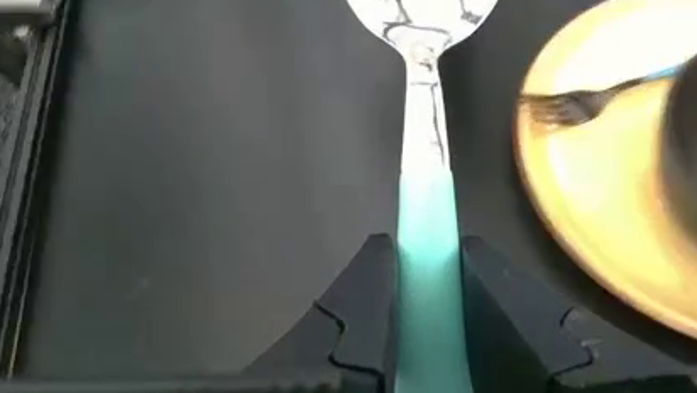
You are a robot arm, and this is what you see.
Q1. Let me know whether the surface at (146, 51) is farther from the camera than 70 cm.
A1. No.

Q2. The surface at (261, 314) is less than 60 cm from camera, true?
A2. Yes.

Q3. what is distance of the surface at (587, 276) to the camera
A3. 31.7 cm.

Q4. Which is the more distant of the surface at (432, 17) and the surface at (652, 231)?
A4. The surface at (652, 231).

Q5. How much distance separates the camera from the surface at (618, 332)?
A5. 6.6 cm.

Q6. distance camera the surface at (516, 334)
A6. 6.9 cm.

